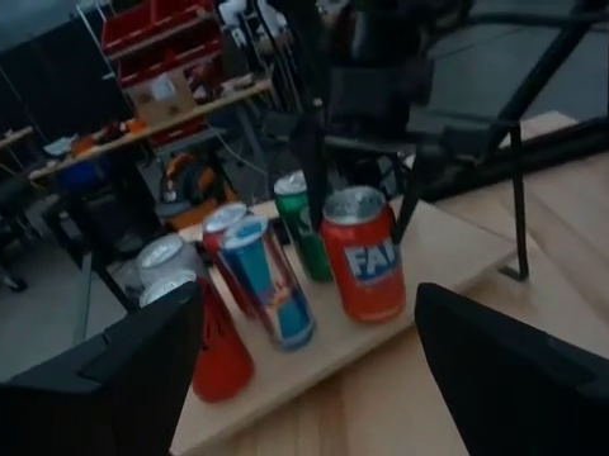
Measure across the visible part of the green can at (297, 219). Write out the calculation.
Real size ~ 12.8 cm
Endpoints: (285, 175), (315, 280)
Size in the image = sqrt((315 - 285)**2 + (280 - 175)**2) = 109 px
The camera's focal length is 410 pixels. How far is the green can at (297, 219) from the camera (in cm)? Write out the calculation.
Distance = focal length * real size / size in the image = 410 * 12.8 / 109 = 48.1 cm
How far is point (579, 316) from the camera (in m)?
0.39
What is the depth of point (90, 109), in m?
4.01
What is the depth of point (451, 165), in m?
0.32
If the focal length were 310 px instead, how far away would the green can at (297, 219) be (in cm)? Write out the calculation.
Distance = focal length * real size / size in the image = 310 * 12.8 / 109 = 36.4 cm
